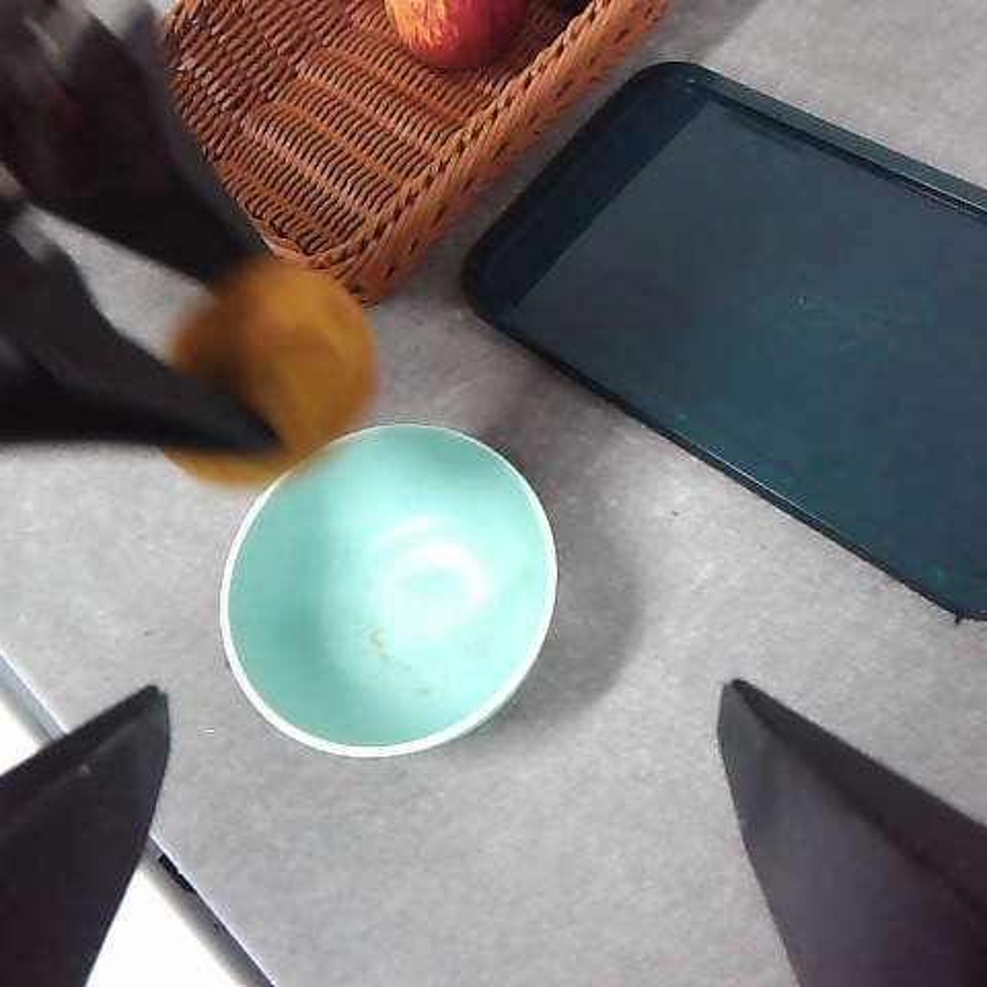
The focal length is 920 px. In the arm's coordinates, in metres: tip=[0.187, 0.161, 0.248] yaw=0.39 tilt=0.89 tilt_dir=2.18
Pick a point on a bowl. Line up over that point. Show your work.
Bowl: pixel (389, 589)
Where the gripper would land: (610, 882)
Offset right in the image ≈ -0.080 m
Offset up in the image ≈ 0.110 m
Image right, in the arm's axes = (cos(yaw), sin(yaw)) = (cos(0.39), sin(0.39)) = (0.925, 0.380)
Image up, in the arm's axes = (-sin(yaw), cos(yaw)) = (-0.380, 0.925)
Move = offset right × image right + offset up × image up = -0.080 × (0.925, 0.380) + 0.110 × (-0.380, 0.925) = (-0.116, 0.071) m
Goal = tip + move = (0.187, 0.161) + (-0.116, 0.071) = (0.071, 0.232) m
Length of the move = √((-0.116)² + 0.071²) = 0.136 m
Lined up already (within 0.02 m)? 0.136 ≥ 0.02, so no
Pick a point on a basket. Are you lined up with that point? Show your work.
Basket: pixel (358, 136)
Where the gripper would land: (610, 882)
Offset right in the image ≈ -0.097 m
Offset up in the image ≈ 0.347 m
Image right, in the arm's axes = (cos(yaw), sin(yaw)) = (cos(0.39), sin(0.39)) = (0.925, 0.380)
Image up, in the arm's axes = (-sin(yaw), cos(yaw)) = (-0.380, 0.925)
Move = offset right × image right + offset up × image up = -0.097 × (0.925, 0.380) + 0.347 × (-0.380, 0.925) = (-0.222, 0.284) m
Goal = tip + move = (0.187, 0.161) + (-0.222, 0.284) = (-0.035, 0.445) m
Length of the move = √((-0.222)² + 0.284²) = 0.360 m
Lined up (within 0.02 m)? 0.360 ≥ 0.02, so no
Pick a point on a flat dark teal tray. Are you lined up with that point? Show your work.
Flat dark teal tray: pixel (798, 307)
Where the gripper would land: (610, 882)
Offset right in the image ≈ 0.095 m
Offset up in the image ≈ 0.217 m
Image right, in the arm's axes = (cos(yaw), sin(yaw)) = (cos(0.39), sin(0.39)) = (0.925, 0.380)
Image up, in the arm's axes = (-sin(yaw), cos(yaw)) = (-0.380, 0.925)
Move = offset right × image right + offset up × image up = 0.095 × (0.925, 0.380) + 0.217 × (-0.380, 0.925) = (0.005, 0.237) m
Goal = tip + move = (0.187, 0.161) + (0.005, 0.237) = (0.192, 0.398) m
Length of the move = √(0.005² + 0.237²) = 0.237 m
Lined up (within 0.02 m)? 0.237 ≥ 0.02, so no
